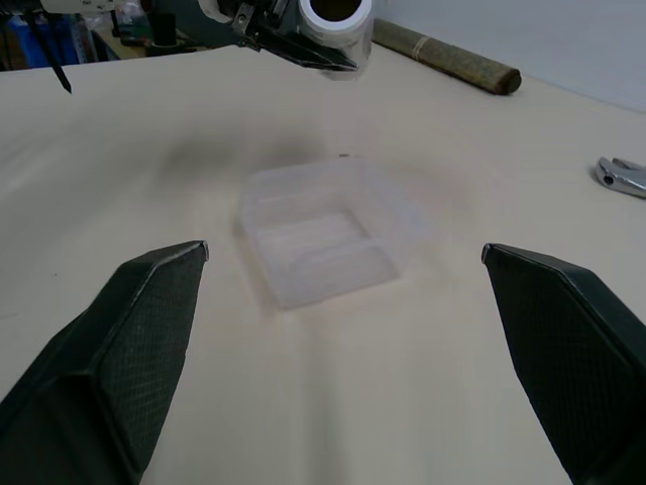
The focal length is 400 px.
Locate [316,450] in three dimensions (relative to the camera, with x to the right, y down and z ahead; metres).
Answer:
(-0.001, 0.098, 0.185)

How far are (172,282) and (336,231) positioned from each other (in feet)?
0.775

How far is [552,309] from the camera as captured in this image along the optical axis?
72 millimetres

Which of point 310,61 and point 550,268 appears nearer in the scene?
point 550,268

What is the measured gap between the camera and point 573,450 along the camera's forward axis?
0.066m

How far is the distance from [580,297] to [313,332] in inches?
7.41

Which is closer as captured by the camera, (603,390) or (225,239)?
(603,390)

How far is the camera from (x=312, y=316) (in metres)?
0.252

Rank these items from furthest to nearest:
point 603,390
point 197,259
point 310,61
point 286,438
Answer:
point 310,61
point 286,438
point 197,259
point 603,390

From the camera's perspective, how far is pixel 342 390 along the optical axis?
21.2 centimetres

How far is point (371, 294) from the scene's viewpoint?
26.8 centimetres

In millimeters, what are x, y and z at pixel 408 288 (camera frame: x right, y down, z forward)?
(62, 32, 272)

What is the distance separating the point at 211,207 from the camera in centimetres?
32.2

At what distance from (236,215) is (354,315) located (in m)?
0.127

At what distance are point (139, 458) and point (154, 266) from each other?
3.2cm

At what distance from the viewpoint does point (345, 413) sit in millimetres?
201

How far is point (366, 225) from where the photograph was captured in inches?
12.53

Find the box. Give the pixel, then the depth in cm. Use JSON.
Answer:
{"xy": [324, 231], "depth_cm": 30.9}
